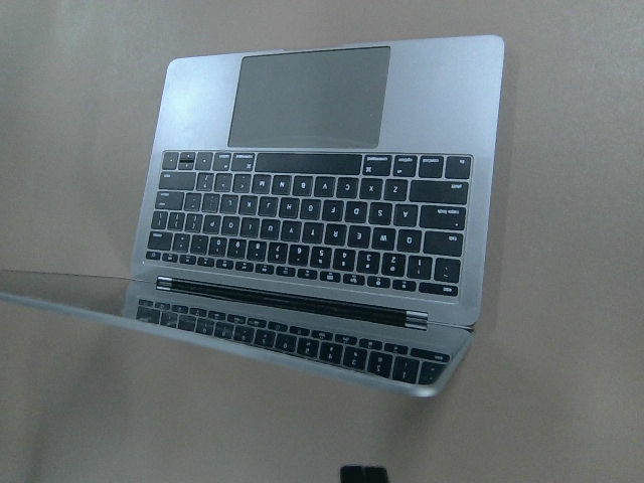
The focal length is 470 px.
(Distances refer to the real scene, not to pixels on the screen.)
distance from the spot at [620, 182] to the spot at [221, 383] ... 0.328 m
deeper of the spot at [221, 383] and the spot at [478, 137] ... The spot at [221, 383]
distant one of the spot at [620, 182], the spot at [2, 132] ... The spot at [2, 132]
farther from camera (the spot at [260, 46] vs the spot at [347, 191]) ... The spot at [260, 46]
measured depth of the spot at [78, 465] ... 0.422 m
